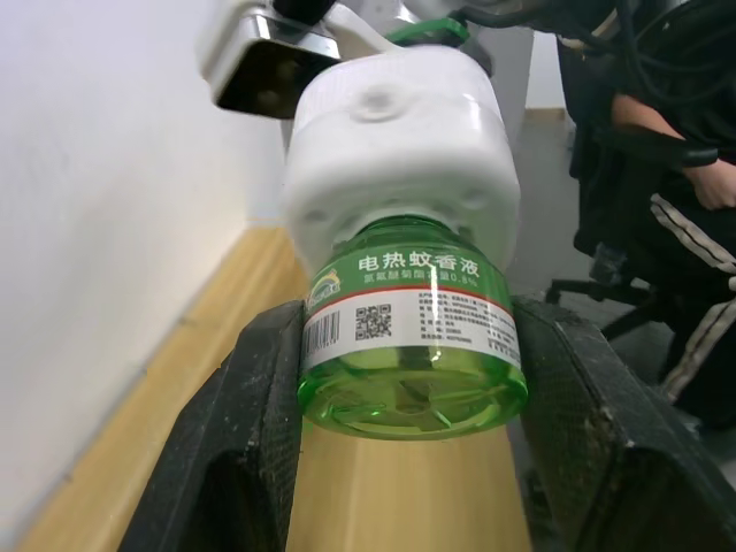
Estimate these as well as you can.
Prompt: Report the point-to-point distance between the surface at (370, 429) and the bottle seen at (407, 358). Give it in inches.
Response: 1.0 inches

Prompt: Is the separation between the surface at (41, 217) and the camera under 25 inches?
(a) No
(b) Yes
Response: b

Prompt: Which is the more faraway one, the surface at (77, 188) or the bottle seen at (407, 358)?
(a) the bottle seen at (407, 358)
(b) the surface at (77, 188)
Response: b

Prompt: I'm checking: the surface at (352, 214) further than 7 inches from the camera?
(a) No
(b) Yes
Response: a

Prompt: Distance of the surface at (77, 188) relative to the surface at (480, 99)?
(a) 13.7 inches
(b) 23.5 inches
(c) 40.5 inches
(d) 69.6 inches
Response: a

Prompt: Find the depth of the surface at (370, 429).
(a) 3.4 inches
(b) 13.8 inches
(c) 8.6 inches
(d) 5.4 inches
Response: a

Prompt: Which one's further back, the surface at (480, 99) or the surface at (177, 334)?
(a) the surface at (480, 99)
(b) the surface at (177, 334)
Response: b

